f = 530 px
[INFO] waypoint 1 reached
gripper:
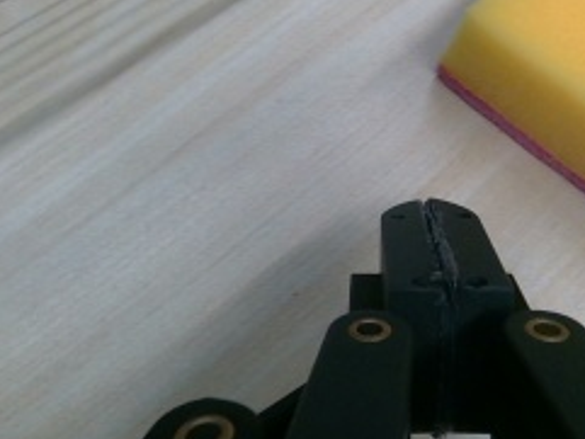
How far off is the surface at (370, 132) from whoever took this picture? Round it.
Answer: I'd estimate 14 cm.
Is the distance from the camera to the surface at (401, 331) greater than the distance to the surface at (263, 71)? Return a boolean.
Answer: false
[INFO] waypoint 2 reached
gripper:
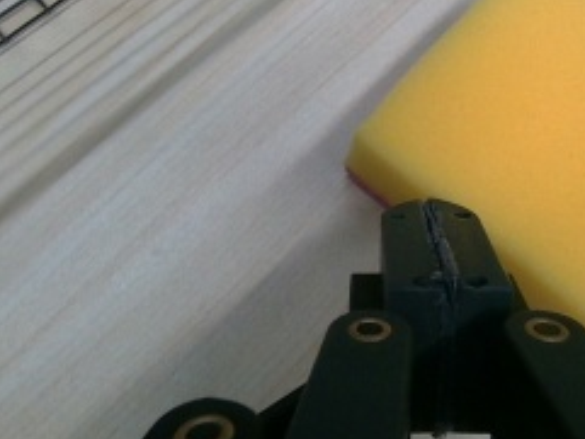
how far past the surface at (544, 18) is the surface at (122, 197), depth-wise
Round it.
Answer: The gap is 2 cm.
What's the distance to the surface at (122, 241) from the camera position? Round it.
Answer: Roughly 14 cm from the viewpoint.
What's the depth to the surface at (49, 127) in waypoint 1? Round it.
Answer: The camera is 14 cm from the surface at (49, 127) in waypoint 1.
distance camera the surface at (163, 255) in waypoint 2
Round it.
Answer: The surface at (163, 255) in waypoint 2 sits about 13 cm away.
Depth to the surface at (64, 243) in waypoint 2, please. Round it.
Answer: Around 14 cm.
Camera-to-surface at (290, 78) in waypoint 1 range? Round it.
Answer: The depth is 14 cm.
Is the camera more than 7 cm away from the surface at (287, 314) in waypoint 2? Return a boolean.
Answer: true
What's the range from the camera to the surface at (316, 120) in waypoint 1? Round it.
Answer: The depth is 14 cm.
